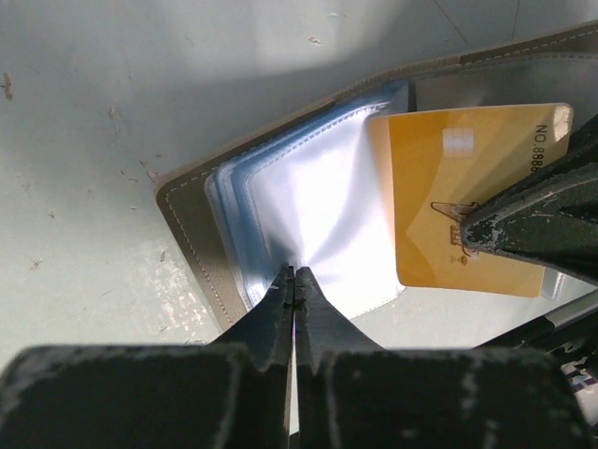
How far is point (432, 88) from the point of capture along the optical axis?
12.8 centimetres

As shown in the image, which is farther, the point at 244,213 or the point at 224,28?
the point at 244,213

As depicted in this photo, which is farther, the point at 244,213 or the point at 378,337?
the point at 378,337

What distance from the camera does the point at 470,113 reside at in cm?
11.5

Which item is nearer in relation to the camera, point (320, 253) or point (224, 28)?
point (224, 28)

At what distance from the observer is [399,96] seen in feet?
0.411

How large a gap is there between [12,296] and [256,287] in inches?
2.96

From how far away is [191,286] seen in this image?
0.143 meters

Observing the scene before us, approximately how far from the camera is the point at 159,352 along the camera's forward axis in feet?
0.113

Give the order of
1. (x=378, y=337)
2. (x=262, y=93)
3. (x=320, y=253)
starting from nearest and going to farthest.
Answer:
(x=262, y=93)
(x=320, y=253)
(x=378, y=337)

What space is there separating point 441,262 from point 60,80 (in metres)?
0.135

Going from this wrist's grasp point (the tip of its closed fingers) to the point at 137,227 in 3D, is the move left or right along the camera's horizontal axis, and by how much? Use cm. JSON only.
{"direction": "left", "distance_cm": 4.8}

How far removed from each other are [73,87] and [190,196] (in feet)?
0.136

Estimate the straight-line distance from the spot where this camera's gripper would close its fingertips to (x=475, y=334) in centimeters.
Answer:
16.8

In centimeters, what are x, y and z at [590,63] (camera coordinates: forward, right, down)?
(12.3, 9.0, -5.0)

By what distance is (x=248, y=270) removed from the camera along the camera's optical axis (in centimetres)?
14.1

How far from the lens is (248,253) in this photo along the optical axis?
0.450ft

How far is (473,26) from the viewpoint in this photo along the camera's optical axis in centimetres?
13.0

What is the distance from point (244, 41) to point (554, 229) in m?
0.103

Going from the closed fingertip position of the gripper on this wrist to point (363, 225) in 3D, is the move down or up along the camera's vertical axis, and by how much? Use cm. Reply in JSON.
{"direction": "up", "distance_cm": 1.9}

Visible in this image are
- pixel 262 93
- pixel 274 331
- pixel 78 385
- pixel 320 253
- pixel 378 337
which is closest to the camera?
pixel 78 385

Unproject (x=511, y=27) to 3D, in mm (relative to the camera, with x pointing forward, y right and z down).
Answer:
(137, 73, -68)

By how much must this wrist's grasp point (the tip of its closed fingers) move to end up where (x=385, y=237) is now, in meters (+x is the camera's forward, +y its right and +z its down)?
(0.007, 0.035, -0.014)

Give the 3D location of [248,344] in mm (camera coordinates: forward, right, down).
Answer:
(79, -10, 24)

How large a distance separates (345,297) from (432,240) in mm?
45

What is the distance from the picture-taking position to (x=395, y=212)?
0.146 metres

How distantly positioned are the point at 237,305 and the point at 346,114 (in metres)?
0.080
